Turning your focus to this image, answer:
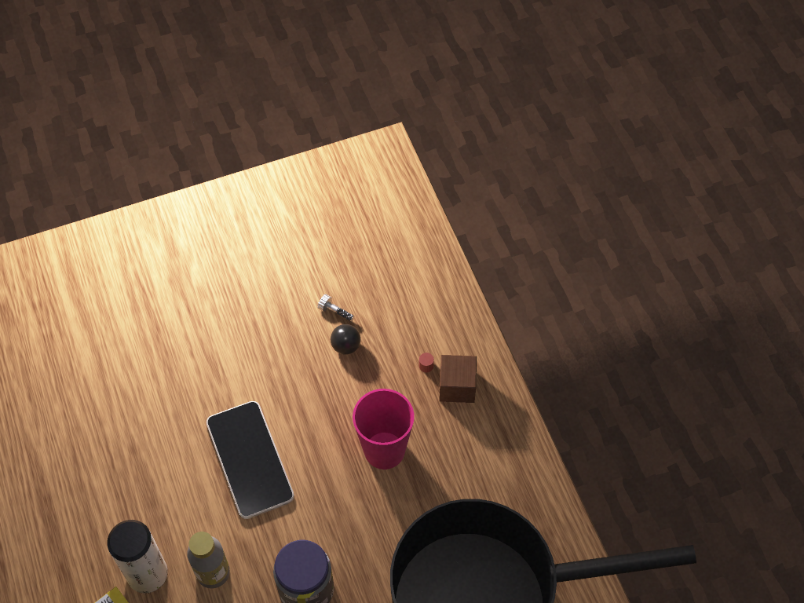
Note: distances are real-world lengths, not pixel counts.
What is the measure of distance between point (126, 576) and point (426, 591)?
0.38m

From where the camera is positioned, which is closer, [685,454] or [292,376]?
[292,376]

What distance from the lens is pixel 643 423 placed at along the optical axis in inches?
103.10

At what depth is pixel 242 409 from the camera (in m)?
1.80

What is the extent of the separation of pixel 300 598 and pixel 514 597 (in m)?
0.28

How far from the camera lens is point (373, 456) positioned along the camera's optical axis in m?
1.72

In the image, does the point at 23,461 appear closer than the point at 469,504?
No

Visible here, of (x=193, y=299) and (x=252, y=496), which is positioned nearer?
(x=252, y=496)

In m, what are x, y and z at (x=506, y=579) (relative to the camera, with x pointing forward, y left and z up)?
(1.681, -0.134, -0.358)

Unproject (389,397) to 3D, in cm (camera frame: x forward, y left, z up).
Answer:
(170.9, 1.6, -12.6)

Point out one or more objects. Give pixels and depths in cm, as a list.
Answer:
- phone [250,460]: 175.9 cm
- jar [303,573]: 158.9 cm

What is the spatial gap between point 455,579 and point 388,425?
0.23m

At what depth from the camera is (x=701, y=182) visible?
2906mm

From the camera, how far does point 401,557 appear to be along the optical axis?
5.358 feet

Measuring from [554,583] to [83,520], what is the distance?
0.63 meters

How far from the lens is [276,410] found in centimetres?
180.5

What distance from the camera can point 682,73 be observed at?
120.43 inches

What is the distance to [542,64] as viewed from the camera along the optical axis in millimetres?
3072
